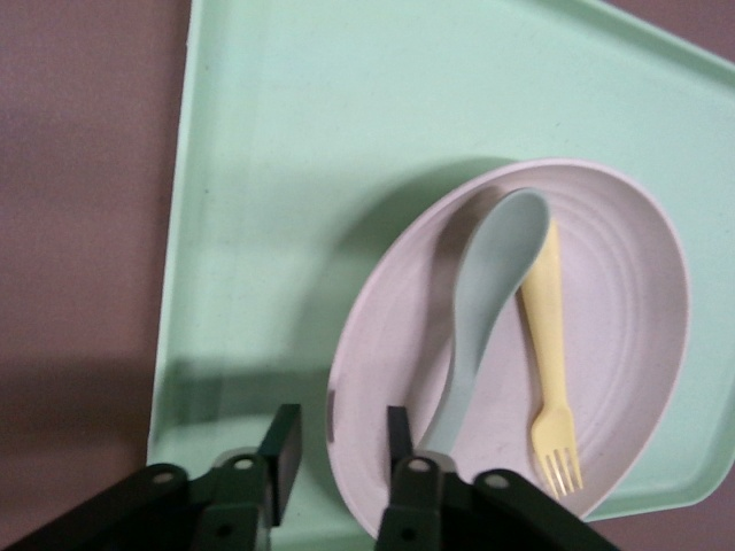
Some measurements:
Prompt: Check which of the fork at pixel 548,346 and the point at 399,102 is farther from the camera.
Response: the fork at pixel 548,346

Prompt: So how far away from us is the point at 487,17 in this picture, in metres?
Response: 0.179 m

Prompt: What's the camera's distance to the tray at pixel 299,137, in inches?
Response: 6.4 in

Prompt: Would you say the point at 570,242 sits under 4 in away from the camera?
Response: no

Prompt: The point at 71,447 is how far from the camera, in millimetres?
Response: 163 mm

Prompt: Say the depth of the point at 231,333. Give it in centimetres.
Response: 17.1 cm

